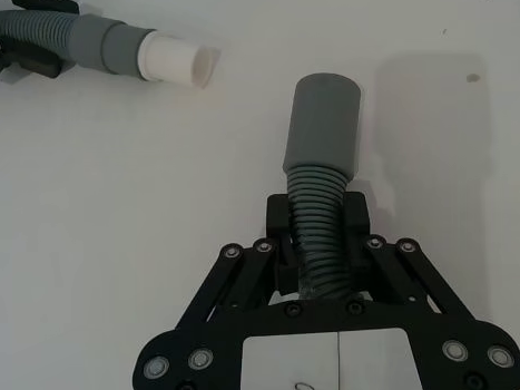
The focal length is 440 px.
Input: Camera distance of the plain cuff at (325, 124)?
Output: It's about 17.1 cm away.
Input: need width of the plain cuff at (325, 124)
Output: I'd put it at 2.7 cm.
